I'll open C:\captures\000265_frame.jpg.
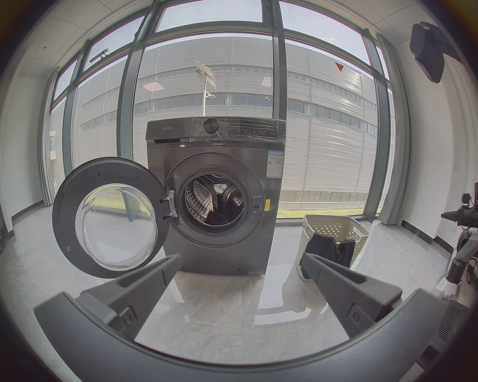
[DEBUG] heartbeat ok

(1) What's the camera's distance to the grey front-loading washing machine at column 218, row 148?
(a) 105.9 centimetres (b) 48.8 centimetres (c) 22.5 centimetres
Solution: (b) 48.8 centimetres
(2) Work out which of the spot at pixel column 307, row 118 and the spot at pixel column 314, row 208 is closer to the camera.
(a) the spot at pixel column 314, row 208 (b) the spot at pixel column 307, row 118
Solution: (b) the spot at pixel column 307, row 118
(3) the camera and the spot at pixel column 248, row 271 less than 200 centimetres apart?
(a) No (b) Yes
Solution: (b) Yes
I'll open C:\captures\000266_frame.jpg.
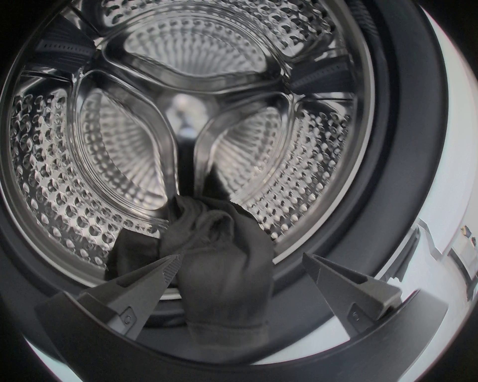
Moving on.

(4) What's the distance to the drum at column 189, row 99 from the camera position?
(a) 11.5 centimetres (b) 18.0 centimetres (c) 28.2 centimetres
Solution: (b) 18.0 centimetres
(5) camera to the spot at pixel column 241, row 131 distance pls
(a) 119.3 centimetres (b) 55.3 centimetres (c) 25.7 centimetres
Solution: (c) 25.7 centimetres
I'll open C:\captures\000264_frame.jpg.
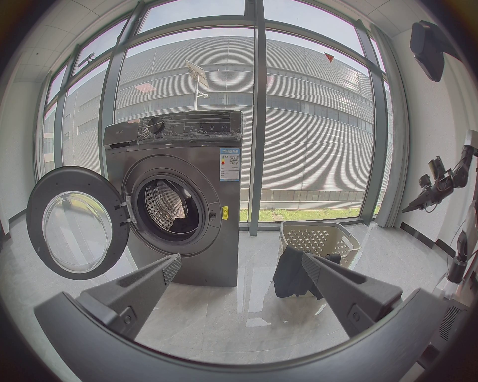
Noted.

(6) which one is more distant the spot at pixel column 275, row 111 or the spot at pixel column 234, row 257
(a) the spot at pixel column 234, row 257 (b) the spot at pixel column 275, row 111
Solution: (b) the spot at pixel column 275, row 111
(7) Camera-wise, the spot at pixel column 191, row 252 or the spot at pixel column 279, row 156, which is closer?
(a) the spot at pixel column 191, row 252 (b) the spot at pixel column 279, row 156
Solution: (a) the spot at pixel column 191, row 252
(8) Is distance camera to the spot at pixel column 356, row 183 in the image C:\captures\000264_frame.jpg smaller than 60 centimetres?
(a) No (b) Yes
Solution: (a) No
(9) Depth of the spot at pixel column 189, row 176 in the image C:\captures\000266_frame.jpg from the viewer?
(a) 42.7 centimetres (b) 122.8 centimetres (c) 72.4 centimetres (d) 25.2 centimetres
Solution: (d) 25.2 centimetres
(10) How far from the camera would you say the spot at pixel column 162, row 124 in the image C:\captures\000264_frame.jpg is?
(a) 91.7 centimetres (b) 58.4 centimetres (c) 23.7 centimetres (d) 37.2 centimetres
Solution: (d) 37.2 centimetres
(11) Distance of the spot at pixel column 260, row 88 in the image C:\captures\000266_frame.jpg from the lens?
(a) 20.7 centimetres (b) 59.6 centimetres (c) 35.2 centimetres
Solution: (a) 20.7 centimetres
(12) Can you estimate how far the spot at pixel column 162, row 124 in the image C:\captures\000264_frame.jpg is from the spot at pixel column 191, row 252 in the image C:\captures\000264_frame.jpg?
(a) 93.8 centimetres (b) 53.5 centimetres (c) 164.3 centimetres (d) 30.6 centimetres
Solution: (b) 53.5 centimetres
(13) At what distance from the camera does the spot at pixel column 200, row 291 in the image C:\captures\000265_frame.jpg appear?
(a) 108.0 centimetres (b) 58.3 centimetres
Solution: (b) 58.3 centimetres
